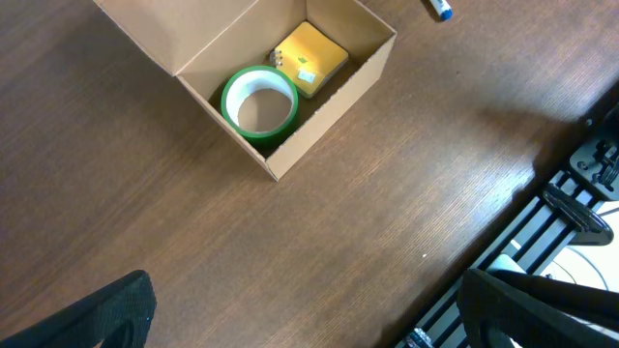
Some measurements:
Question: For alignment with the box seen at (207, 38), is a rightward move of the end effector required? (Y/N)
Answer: N

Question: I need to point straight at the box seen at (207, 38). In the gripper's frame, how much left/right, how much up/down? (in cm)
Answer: left: 10.7 cm, up: 5.7 cm

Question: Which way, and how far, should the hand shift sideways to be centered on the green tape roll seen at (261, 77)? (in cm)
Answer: left: 6.0 cm

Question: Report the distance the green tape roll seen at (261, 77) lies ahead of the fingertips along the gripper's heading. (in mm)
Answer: ~328 mm

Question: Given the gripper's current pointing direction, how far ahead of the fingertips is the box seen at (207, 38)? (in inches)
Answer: ~11.2 in

